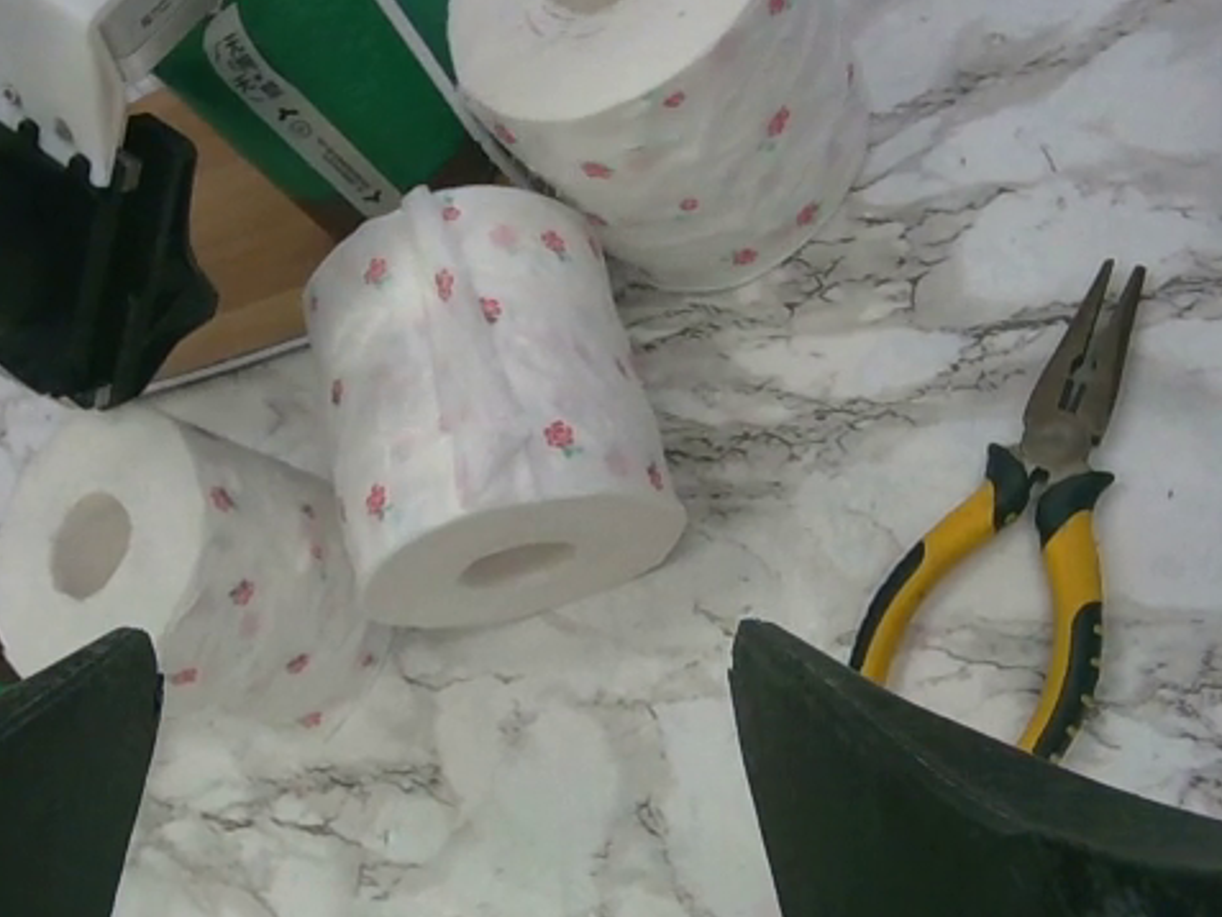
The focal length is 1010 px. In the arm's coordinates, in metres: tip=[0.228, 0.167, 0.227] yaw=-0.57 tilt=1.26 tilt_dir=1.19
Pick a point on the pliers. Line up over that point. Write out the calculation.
Pliers: pixel (1074, 395)
Where the gripper would land: (801, 765)
Error right in the image ~ 0.096 m
Error up in the image ~ 0.100 m
Image right, in the arm's axes = (cos(yaw), sin(yaw)) = (cos(-0.57), sin(-0.57)) = (0.842, -0.540)
Image up, in the arm's axes = (-sin(yaw), cos(yaw)) = (0.540, 0.842)
Move = error right * image right + error up * image up = 0.096 * (0.842, -0.540) + 0.100 * (0.540, 0.842) = (0.135, 0.032) m
New position = tip + move = (0.228, 0.167) + (0.135, 0.032) = (0.363, 0.199) m
Length of the move = sqrt(0.135**2 + 0.032**2) = 0.139 m
Lined up to begin with (within 0.02 m)? 0.139 >= 0.02, so no
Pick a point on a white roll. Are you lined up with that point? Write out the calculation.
White roll: pixel (646, 44)
Where the gripper would land: (801, 765)
Error right in the image ~ 0.010 m, ignoring height (the point only appears left of the landing spot because of the viewpoint)
Error up in the image ~ 0.187 m
Image right, in the arm's axes = (cos(yaw), sin(yaw)) = (cos(-0.57), sin(-0.57)) = (0.842, -0.540)
Image up, in the arm's axes = (-sin(yaw), cos(yaw)) = (0.540, 0.842)
Move = error right * image right + error up * image up = 0.010 * (0.842, -0.540) + 0.187 * (0.540, 0.842) = (0.109, 0.152) m
New position = tip + move = (0.228, 0.167) + (0.109, 0.152) = (0.337, 0.319) m
Length of the move = sqrt(0.109**2 + 0.152**2) = 0.187 m
Lined up (within 0.02 m)? 0.187 >= 0.02, so no
